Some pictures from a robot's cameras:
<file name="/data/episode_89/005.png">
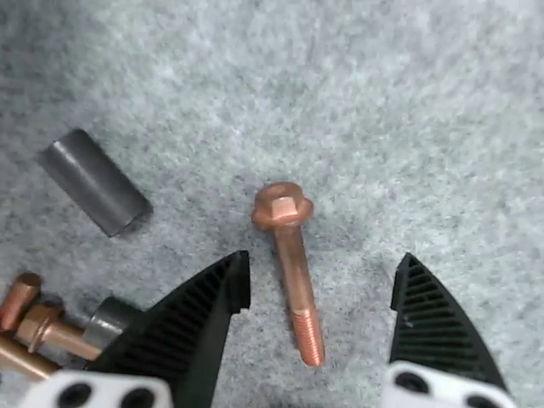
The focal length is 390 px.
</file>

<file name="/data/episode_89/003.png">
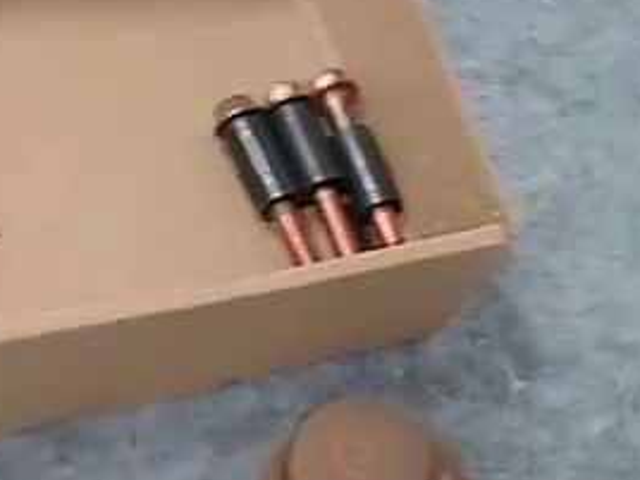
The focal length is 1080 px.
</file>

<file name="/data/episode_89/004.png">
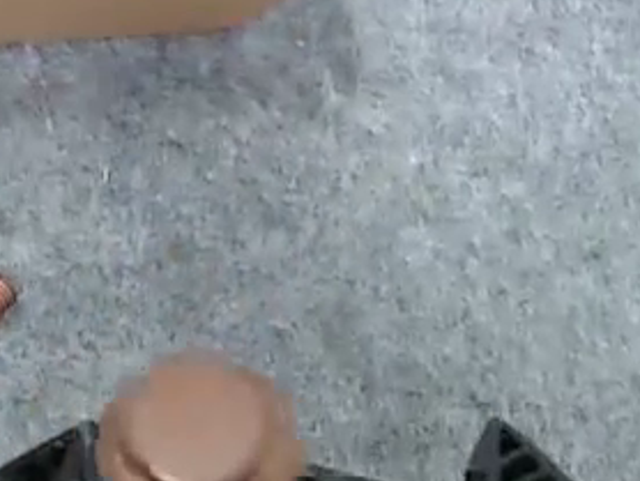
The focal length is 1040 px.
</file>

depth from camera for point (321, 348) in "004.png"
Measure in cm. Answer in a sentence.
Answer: The depth at point (321, 348) in "004.png" is 31.5 cm.
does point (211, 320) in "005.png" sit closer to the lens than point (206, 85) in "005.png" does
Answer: Yes.
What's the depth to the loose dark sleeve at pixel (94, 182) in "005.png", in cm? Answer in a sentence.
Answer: The loose dark sleeve at pixel (94, 182) in "005.png" is at a depth of 12.0 cm.
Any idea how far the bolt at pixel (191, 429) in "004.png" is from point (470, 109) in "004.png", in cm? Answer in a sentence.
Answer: From the bolt at pixel (191, 429) in "004.png" to point (470, 109) in "004.png" it is 27.5 cm.
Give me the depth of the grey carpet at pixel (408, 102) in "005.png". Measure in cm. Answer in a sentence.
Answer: Along the camera's viewing axis, the grey carpet at pixel (408, 102) in "005.png" is 11.6 cm out.
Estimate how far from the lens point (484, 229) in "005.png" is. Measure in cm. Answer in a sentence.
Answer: Point (484, 229) in "005.png" has a depth from the camera of 12.5 cm.
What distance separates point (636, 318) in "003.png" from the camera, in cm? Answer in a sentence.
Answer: The distance between the lens and point (636, 318) in "003.png" is 41.8 cm.
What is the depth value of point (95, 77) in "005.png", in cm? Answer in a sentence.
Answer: From where the picture was taken, point (95, 77) in "005.png" is about 12.2 cm away.
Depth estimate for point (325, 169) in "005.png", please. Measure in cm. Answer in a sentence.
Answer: From the lens, point (325, 169) in "005.png" is about 12.6 cm away.
